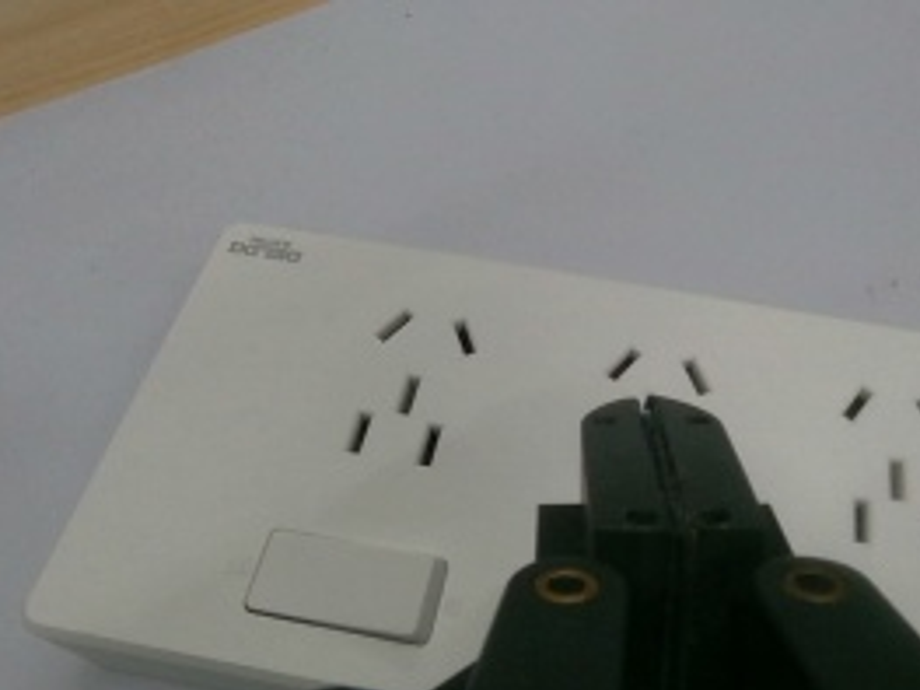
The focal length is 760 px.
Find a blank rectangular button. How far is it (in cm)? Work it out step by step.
Location: (344, 583)
Edges: (258, 569), (437, 602)
Size in the image = √((437 - 258)² + (602 - 569)²) = 182 px
True size ≈ 2.9 cm
Distance from the camera = focal length × true size / size in the image = 760 × 2.9 / 182 = 12.1 cm
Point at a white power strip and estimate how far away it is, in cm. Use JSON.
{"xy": [498, 513], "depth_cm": 12.7}
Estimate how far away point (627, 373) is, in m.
0.141
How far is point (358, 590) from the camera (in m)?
0.119
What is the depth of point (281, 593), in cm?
11.9
